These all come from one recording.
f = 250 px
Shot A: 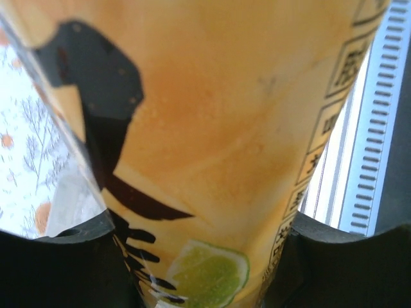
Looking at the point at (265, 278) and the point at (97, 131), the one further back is the point at (265, 278).
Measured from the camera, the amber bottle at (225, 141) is 4.7 cm away.
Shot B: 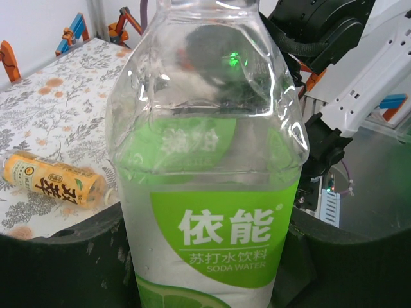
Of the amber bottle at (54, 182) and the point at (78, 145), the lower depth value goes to the amber bottle at (54, 182).
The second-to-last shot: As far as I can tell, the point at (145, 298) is 9.1 cm from the camera.
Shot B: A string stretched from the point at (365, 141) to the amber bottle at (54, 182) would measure 74.3 cm.
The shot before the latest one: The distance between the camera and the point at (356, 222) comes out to 29.0 cm.
